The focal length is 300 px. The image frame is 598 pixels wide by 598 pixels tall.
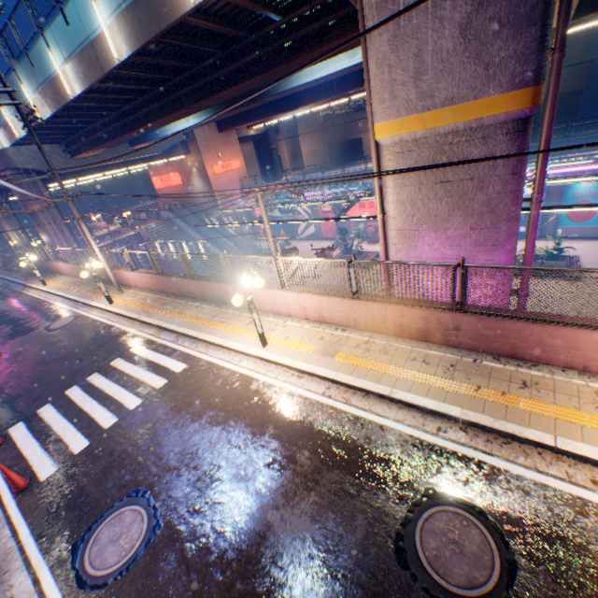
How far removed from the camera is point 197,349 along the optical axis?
10.1m

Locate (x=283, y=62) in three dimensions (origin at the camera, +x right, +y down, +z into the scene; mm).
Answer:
(-607, -9321, 11766)

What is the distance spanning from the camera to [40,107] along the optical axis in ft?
56.4

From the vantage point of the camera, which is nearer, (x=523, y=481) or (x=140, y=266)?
(x=523, y=481)

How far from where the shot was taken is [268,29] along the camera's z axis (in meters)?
11.1

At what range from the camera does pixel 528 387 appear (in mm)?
5910

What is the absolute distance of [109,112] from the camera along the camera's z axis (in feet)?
62.0

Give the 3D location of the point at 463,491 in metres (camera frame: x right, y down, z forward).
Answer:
(2.63, 3.07, 4.77)

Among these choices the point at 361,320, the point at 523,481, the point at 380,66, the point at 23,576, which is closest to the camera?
the point at 523,481

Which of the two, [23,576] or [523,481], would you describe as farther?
[23,576]

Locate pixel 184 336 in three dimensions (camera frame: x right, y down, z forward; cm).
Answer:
(-423, 140, 1104)

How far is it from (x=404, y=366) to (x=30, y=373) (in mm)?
13248

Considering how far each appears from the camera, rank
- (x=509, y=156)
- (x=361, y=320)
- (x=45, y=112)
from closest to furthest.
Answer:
(x=509, y=156) → (x=361, y=320) → (x=45, y=112)

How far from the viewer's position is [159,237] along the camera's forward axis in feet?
113

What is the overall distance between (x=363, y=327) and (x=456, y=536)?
16.4ft

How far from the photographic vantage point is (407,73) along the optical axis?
6.38 metres

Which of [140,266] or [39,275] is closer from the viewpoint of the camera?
[39,275]

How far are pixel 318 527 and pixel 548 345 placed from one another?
5.57m

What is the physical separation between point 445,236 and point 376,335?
10.3 ft

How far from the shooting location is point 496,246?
281 inches

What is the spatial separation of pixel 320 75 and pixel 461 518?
64.0ft

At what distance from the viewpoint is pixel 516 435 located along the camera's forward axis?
5.18m

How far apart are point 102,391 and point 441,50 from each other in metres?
12.2
